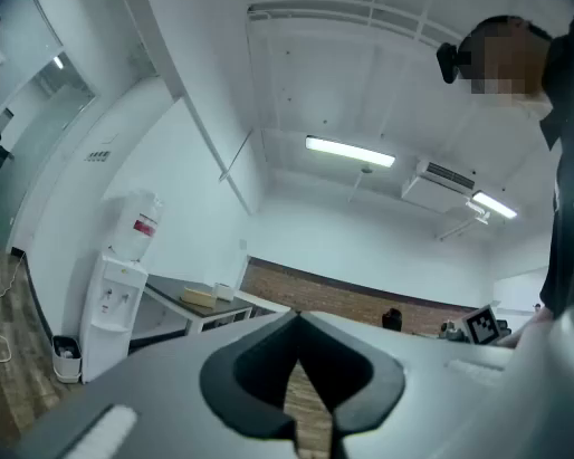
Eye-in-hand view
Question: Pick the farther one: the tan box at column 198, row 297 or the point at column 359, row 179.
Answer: My answer is the point at column 359, row 179.

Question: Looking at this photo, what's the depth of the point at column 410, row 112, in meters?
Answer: It's about 1.612 m away.

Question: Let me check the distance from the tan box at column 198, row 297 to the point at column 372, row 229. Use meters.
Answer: Best guess: 3.031 m.

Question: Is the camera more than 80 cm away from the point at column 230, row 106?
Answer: yes

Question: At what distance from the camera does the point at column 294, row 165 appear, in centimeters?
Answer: Depth: 314.3 cm.

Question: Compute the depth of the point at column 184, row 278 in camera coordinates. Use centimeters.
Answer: It's roughly 171.6 cm from the lens.

